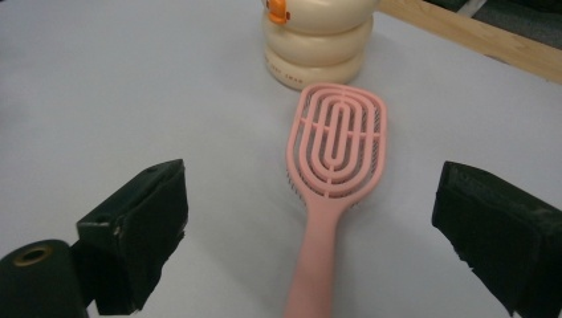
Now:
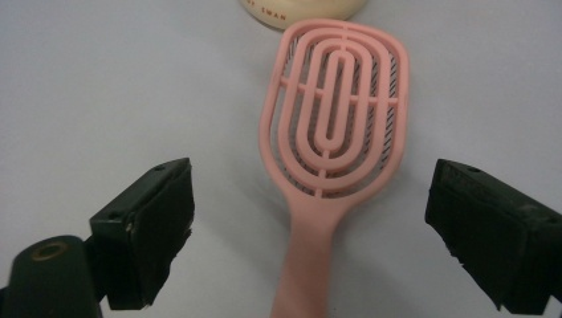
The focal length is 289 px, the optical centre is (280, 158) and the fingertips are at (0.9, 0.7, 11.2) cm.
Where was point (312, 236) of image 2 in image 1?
[321, 227]
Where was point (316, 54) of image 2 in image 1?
[323, 105]
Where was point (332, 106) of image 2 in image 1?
[335, 138]
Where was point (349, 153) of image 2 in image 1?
[347, 167]
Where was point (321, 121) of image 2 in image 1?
[328, 147]
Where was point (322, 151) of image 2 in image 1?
[329, 166]
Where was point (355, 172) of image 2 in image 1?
[352, 180]
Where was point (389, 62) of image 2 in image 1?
[373, 112]
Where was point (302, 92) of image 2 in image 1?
[315, 128]
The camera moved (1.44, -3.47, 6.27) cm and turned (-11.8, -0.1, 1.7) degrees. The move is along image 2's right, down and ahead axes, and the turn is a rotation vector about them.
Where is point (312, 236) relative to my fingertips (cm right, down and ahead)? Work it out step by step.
Match in image 1: (321, 227)
Lens distortion: small
Corrected for the turn = (321, 227) rotated by (11.8, 0.1, -1.7) degrees = (322, 165)
Disparity in y = 165 - 236 = -71 px
Pixels from centre = 165 - 158 = 7 px
Depth = (focal length · move down - pixels from centre · move ahead) / disparity = (289 · (-3.47) - 7 · 6.27) / (-71) = (-1002.83 - 43.89) / (-71) = -1046.72 / (-71) = 14.7 cm
Right of the camera = (x - centre x) · depth / focal length = (312 - 280) · 14.7 / 289 = 1.6 cm
Down from the camera = (y - centre y) · depth / focal length = (236 - 158) · 14.7 / 289 = 4.0 cm
From the fingertips = (right, down, depth) - fingertips = (1.6, 4.0, 14.7) - (0.9, 0.7, 11.2) = (0.7, 3.3, 3.5) cm
Between the fingers? no
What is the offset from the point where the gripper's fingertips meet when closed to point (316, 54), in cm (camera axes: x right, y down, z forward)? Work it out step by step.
Match in image 1: (323, 105)
Lens distortion: small
Corrected for the turn = (323, 105) rotated by (11.8, 0.1, -1.7) degrees = (324, 39)
Disparity in y = 39 - 54 = -15 px
Pixels from centre = 39 - 158 = -119 px
Depth = (focal length · move down - pixels from centre · move ahead) / disparity = (289 · (-3.47) - (-119) · 6.27) / (-15) = (-1002.83 - (-746.13)) / (-15) = -256.7 / (-15) = 17.1 cm
Right of the camera = (x - centre x) · depth / focal length = (316 - 280) · 17.1 / 289 = 2.1 cm
Down from the camera = (y - centre y) · depth / focal length = (54 - 158) · 17.1 / 289 = -6.2 cm
From the fingertips = (right, down, depth) - fingertips = (2.1, -6.2, 17.1) - (0.9, 0.7, 11.2) = (1.2, -6.9, 5.9) cm
Between the fingers? no
